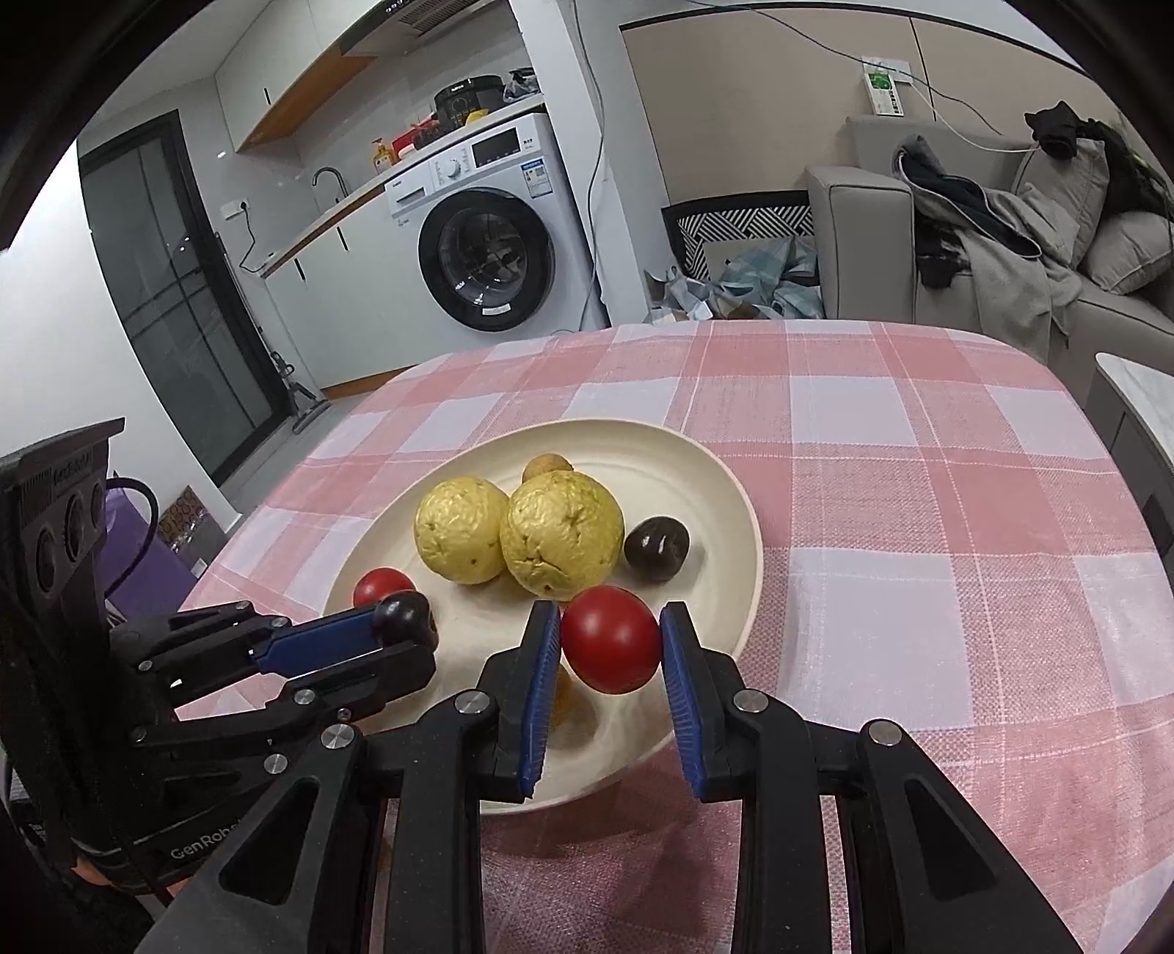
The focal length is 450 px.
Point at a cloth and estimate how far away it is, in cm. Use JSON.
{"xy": [963, 577], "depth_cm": 13.7}
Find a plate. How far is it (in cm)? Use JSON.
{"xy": [658, 472], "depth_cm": 21.3}
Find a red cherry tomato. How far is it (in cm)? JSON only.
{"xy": [609, 630], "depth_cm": 11.1}
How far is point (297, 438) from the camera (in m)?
1.84
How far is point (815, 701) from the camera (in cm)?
12.7
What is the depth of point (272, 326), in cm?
169.5
